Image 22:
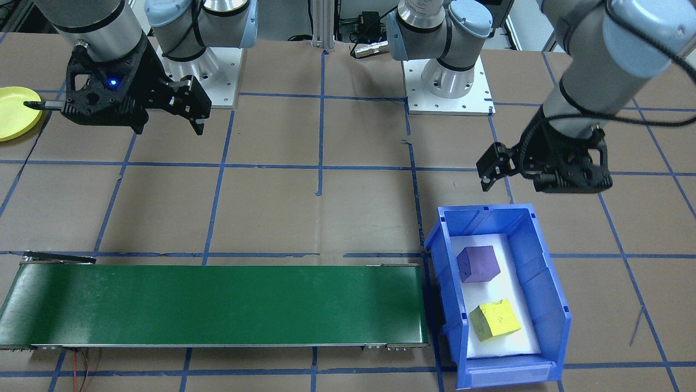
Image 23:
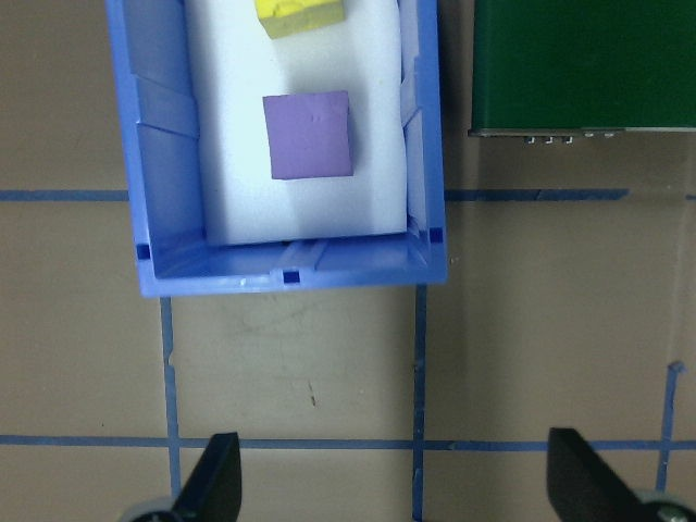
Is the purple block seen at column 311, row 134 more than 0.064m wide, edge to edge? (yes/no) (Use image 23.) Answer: no
